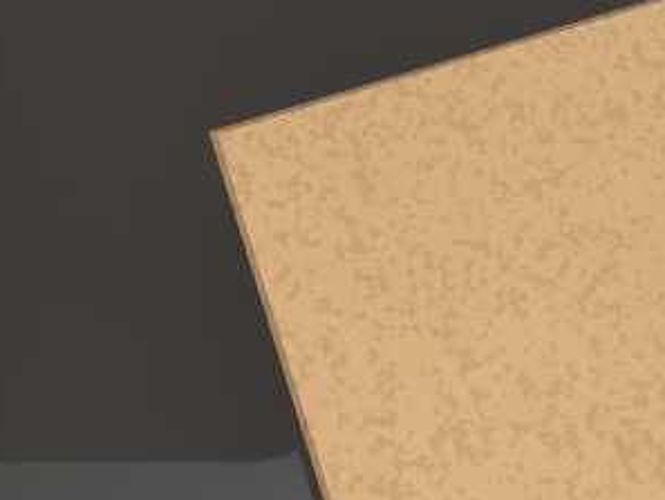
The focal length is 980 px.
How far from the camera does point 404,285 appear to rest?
0.113 meters

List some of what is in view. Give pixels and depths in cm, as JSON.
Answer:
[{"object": "box", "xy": [630, 420], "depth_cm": 11.1}]

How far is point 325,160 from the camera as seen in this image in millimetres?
114

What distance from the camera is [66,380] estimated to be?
14.2cm

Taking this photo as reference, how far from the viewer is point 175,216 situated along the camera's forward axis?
0.146 metres
